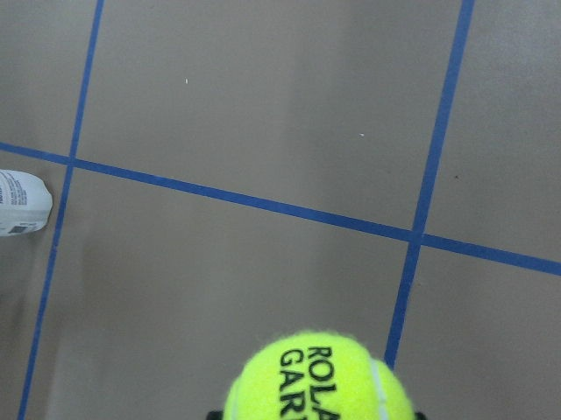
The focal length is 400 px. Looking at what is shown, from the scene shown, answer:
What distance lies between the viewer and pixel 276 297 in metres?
0.389

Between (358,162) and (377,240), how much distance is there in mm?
73

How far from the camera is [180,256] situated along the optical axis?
426 millimetres

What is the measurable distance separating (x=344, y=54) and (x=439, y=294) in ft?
0.763

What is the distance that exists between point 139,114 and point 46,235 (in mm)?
192

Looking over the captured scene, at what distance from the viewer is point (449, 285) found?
0.340m

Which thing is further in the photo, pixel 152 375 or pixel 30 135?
pixel 30 135

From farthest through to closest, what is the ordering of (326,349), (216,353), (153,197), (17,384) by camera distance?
(17,384)
(153,197)
(216,353)
(326,349)

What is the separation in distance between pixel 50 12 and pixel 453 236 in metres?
0.536

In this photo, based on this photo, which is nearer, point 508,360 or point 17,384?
point 508,360

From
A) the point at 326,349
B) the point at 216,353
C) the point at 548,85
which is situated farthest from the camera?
the point at 216,353

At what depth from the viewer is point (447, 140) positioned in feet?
1.134

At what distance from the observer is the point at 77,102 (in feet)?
1.580

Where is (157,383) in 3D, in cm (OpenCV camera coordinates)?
(-13.1, 18.6, 42.8)

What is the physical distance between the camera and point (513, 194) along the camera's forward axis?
0.328 meters

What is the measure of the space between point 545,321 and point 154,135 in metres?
0.406

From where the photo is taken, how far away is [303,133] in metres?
0.388

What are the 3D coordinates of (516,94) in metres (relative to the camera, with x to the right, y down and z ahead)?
(0.193, -0.093, 0.330)

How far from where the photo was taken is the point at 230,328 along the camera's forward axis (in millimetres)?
403

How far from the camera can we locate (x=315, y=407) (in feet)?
0.340

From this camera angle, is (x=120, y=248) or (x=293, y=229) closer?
(x=293, y=229)

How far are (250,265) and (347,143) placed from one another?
0.151 metres

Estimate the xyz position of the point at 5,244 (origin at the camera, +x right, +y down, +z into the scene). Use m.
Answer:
(-0.348, 0.046, 0.510)
